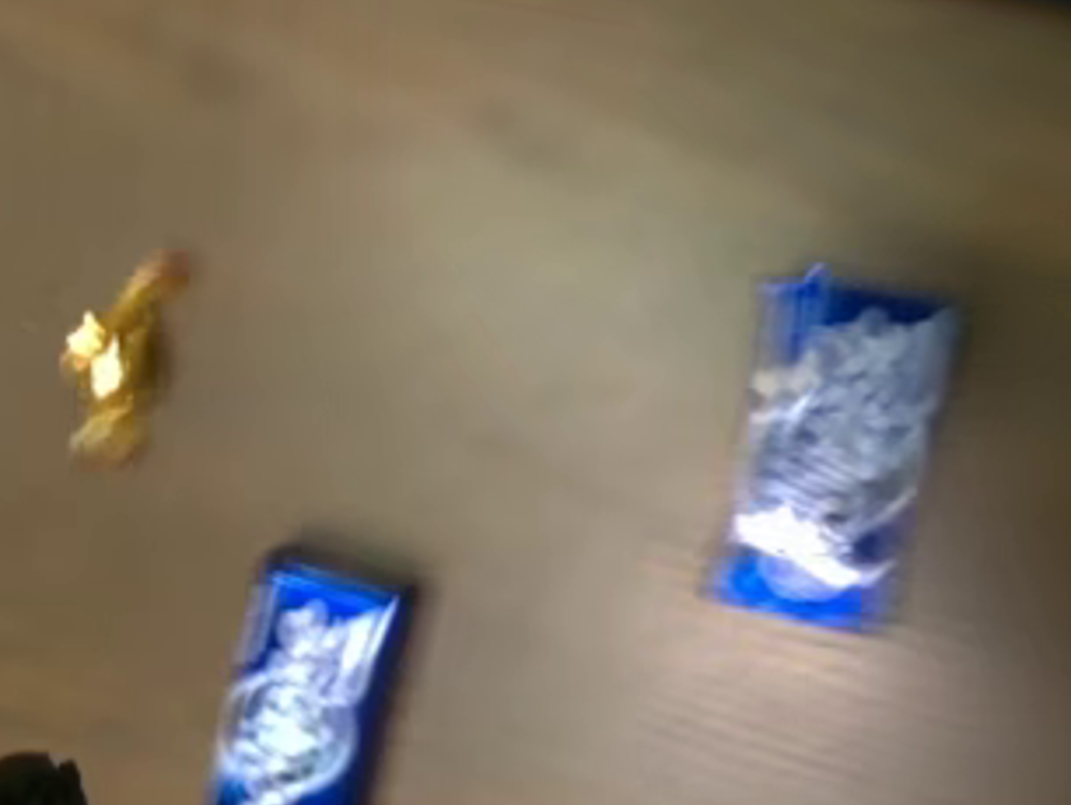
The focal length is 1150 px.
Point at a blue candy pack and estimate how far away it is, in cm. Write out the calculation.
Location: (859, 344)
Opposite edges: (799, 616), (864, 290)
Apparent size = √((864 - 799)² + (616 - 290)²) = 332 px
Real size ≈ 7.4 cm
Distance = focal length · real size / apparent size = 1150 · 7.4 / 332 = 25.6 cm
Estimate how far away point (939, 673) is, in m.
0.276
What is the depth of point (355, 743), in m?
0.295
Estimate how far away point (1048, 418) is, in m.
0.267
